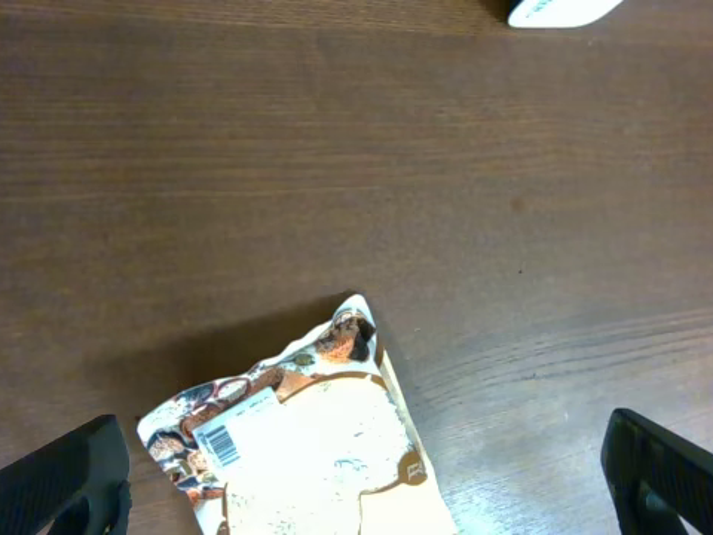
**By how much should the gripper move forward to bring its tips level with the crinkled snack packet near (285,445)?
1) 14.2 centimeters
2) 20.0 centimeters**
1)

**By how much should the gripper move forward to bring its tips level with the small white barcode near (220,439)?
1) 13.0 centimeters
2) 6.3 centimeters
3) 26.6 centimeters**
1)

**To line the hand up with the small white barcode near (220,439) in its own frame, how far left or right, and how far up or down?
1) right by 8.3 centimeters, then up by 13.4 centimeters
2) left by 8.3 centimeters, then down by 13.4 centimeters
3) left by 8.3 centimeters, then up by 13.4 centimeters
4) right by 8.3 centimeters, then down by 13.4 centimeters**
2)

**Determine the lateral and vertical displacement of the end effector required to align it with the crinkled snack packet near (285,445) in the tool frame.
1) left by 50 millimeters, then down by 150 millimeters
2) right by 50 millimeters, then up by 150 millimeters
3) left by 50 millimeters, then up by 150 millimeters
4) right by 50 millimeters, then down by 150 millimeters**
1)

